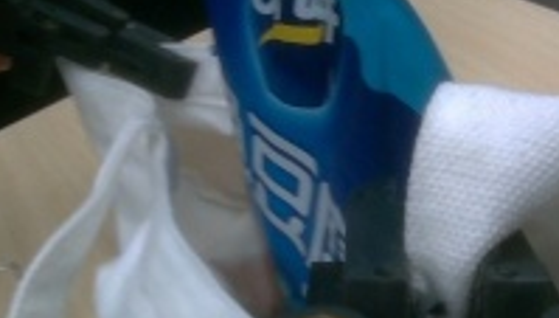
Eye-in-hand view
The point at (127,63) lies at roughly 12.3 inches from the camera.
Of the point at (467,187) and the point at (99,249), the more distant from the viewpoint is the point at (99,249).
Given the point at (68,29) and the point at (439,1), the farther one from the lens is the point at (439,1).
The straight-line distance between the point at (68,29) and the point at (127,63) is 1.2 inches.
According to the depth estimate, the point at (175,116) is 12.6 inches from the camera.
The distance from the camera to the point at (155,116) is 12.6 inches.
